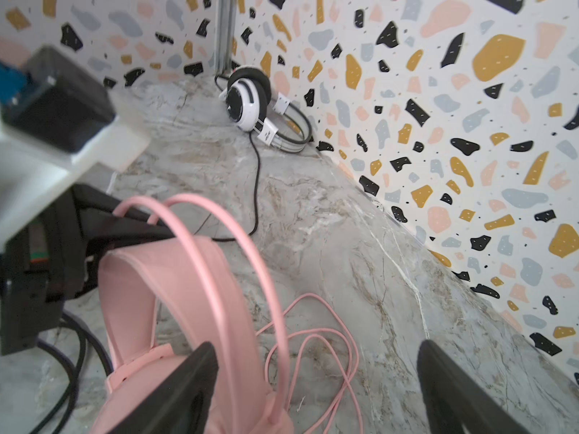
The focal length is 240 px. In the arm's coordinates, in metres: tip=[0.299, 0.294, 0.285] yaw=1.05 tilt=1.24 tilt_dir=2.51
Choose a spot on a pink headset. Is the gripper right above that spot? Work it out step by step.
Pink headset: at (155, 268)
Spot straight below the gripper: (242, 423)
Error right in the image ~ -0.081 m
Error up in the image ~ 0.047 m
Image right, in the arm's axes = (cos(yaw), sin(yaw)) = (cos(1.05), sin(1.05)) = (0.498, 0.867)
Image up, in the arm's axes = (-sin(yaw), cos(yaw)) = (-0.867, 0.498)
Move = error right * image right + error up * image up = -0.081 * (0.498, 0.867) + 0.047 * (-0.867, 0.498) = (-0.081, -0.047) m
New position = tip + move = (0.299, 0.294) + (-0.081, -0.047) = (0.218, 0.247) m
Length of the move = sqrt((-0.081)**2 + (-0.047)**2) = 0.094 m
Lined up (within 0.02 m)? 0.094 >= 0.02, so no
